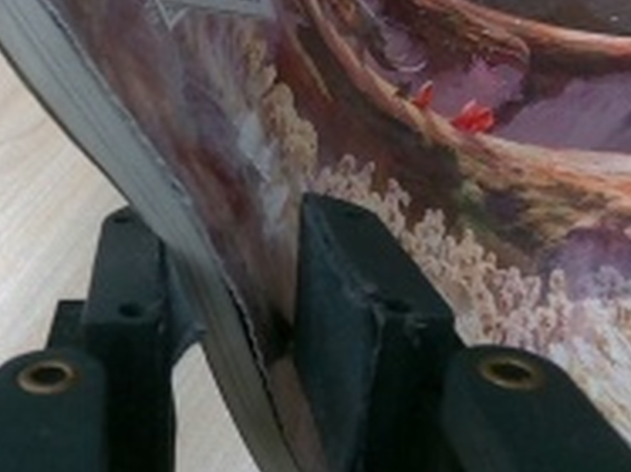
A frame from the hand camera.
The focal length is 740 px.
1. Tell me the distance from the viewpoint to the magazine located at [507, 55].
The depth is 7.3in.
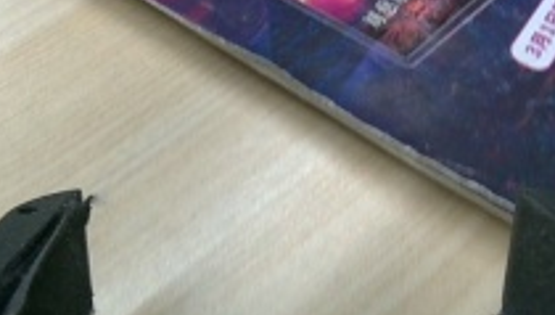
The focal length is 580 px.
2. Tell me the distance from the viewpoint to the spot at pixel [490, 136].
The depth is 5.3in.
